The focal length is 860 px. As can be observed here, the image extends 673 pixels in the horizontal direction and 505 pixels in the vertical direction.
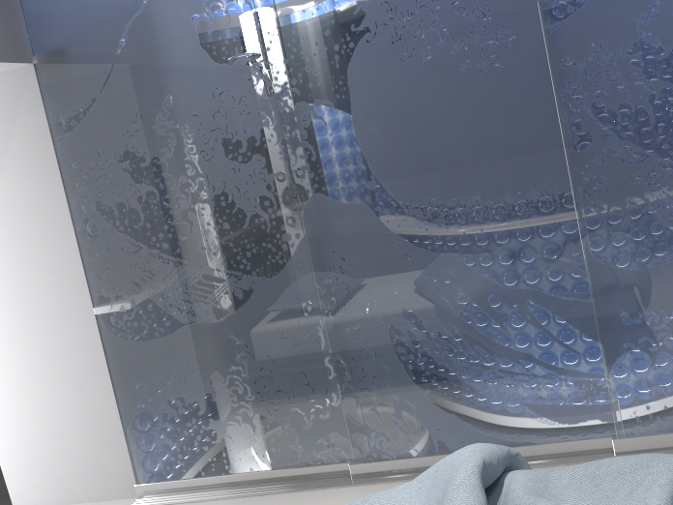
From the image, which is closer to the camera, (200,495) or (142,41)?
(142,41)

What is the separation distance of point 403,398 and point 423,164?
0.96 m

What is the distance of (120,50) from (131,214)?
69 centimetres

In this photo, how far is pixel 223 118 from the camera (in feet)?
11.5

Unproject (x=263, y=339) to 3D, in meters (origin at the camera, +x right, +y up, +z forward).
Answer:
(-0.31, -0.37, 3.66)

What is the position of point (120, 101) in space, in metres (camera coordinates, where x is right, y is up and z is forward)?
(-0.91, 0.64, 3.58)

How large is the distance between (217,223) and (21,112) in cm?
101

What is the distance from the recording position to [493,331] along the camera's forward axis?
3410 mm

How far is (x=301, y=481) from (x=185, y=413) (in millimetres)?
586

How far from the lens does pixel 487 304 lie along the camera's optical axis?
3.39 m

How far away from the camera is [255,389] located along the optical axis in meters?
3.71

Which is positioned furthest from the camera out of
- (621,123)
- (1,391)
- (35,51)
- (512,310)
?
(1,391)

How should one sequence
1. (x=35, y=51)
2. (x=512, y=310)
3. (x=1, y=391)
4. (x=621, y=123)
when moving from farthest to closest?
1. (x=1, y=391)
2. (x=35, y=51)
3. (x=512, y=310)
4. (x=621, y=123)

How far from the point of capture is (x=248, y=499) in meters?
3.71

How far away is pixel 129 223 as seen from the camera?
12.1 ft

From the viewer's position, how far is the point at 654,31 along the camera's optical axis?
3.04m

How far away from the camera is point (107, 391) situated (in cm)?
390

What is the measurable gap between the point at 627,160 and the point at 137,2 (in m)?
2.04

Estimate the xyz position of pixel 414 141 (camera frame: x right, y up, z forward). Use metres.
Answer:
(0.30, 0.43, 3.33)

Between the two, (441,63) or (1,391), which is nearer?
(441,63)

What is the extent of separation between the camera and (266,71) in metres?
3.42

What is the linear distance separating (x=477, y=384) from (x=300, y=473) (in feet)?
2.88

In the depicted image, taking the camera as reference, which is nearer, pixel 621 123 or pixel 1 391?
pixel 621 123
